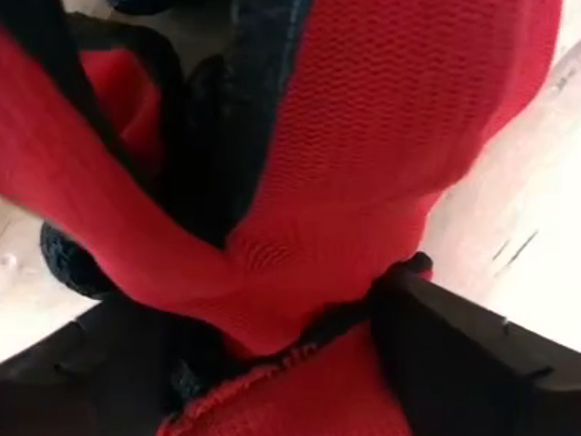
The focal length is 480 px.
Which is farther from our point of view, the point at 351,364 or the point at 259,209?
the point at 351,364

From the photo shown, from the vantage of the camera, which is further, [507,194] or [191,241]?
[507,194]

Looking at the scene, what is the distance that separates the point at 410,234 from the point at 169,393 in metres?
0.06

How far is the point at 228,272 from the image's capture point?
78 mm

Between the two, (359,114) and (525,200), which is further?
(525,200)

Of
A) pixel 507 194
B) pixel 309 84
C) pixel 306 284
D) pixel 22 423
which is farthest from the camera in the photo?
pixel 507 194

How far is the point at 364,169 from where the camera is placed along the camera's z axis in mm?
75

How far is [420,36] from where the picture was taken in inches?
2.61

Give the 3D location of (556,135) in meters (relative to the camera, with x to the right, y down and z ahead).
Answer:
(0.056, -0.018, 0.108)

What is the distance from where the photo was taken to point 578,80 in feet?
0.34

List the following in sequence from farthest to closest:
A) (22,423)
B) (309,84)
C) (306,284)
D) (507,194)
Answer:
(507,194) > (306,284) > (309,84) > (22,423)

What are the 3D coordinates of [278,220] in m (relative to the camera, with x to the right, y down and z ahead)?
(-0.002, 0.000, 0.076)

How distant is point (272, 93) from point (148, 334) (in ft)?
0.15

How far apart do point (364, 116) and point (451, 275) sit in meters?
0.06

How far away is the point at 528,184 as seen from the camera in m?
0.11

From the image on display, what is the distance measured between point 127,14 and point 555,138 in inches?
3.61

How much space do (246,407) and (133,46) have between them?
69 millimetres

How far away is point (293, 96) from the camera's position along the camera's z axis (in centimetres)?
6.6

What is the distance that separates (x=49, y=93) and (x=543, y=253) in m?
0.11

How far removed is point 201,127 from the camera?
0.08 meters

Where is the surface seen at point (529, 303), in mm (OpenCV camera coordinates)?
(56, 20, 121)

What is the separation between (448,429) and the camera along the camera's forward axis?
79 mm

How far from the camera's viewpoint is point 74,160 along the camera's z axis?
0.199 ft
